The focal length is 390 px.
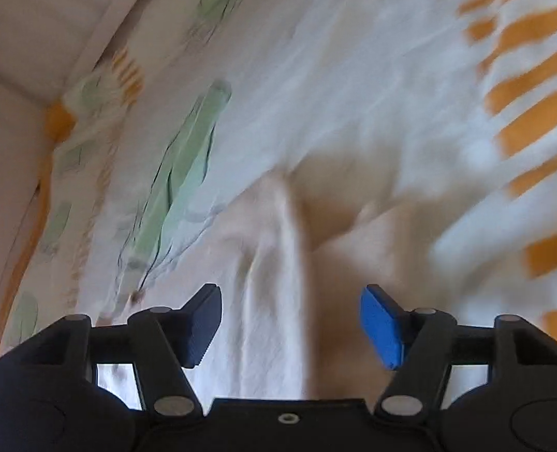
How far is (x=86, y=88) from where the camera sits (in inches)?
43.52

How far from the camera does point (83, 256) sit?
0.748m

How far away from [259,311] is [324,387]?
0.212 feet

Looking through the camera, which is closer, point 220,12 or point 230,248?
point 230,248

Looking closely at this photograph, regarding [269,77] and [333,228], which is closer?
[333,228]

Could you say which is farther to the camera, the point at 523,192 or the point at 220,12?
the point at 220,12

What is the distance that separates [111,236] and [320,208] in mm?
520

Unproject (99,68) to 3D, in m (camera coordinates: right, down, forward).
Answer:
(-0.583, -0.502, 1.080)

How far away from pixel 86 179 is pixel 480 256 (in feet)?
3.258

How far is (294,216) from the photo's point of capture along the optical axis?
0.215m

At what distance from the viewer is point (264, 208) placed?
0.248 meters

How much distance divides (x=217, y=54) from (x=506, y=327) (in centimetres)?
57.9

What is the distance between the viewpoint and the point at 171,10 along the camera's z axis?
859mm

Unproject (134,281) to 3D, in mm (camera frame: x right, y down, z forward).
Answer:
(-180, 70, 457)

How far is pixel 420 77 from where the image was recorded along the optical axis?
0.205 m

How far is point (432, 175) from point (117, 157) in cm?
80.6

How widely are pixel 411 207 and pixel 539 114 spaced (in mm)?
73

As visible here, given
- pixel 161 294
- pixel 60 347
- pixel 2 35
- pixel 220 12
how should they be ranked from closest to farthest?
pixel 60 347 → pixel 161 294 → pixel 220 12 → pixel 2 35

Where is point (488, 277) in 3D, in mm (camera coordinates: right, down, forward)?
(79, 20, 130)

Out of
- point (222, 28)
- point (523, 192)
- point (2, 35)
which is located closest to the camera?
point (523, 192)

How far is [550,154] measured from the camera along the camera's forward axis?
123mm

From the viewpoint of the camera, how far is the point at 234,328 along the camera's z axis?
219mm

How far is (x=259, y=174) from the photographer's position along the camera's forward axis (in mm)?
295
